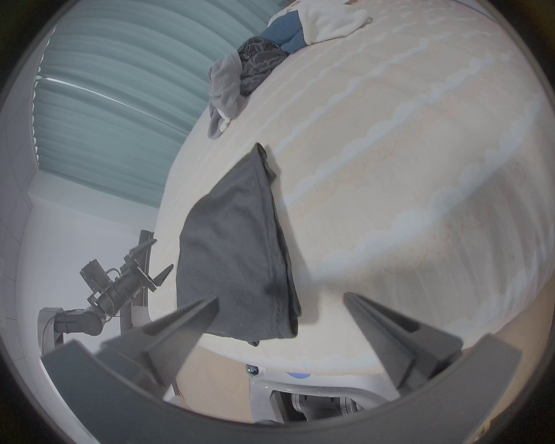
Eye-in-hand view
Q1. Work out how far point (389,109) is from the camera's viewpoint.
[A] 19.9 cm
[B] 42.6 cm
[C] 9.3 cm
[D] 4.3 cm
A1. C

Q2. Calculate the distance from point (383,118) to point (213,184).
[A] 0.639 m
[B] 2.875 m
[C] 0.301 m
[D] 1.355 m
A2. C

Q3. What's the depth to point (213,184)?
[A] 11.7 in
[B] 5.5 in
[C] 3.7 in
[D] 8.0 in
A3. A

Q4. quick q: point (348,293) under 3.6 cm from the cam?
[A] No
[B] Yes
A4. A

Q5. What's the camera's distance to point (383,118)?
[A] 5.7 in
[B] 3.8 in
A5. B

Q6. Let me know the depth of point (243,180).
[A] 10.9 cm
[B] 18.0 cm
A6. B

